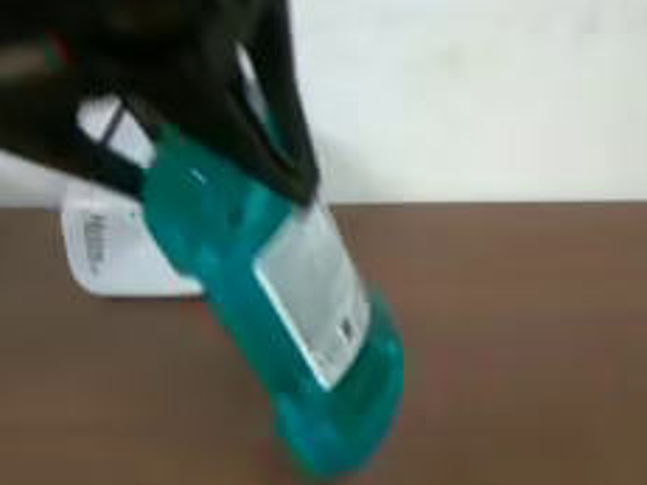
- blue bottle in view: true
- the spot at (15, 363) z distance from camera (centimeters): 51.0
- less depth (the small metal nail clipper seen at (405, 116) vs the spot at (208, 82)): no small metal nail clipper in this image
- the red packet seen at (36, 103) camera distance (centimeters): no red packet in view
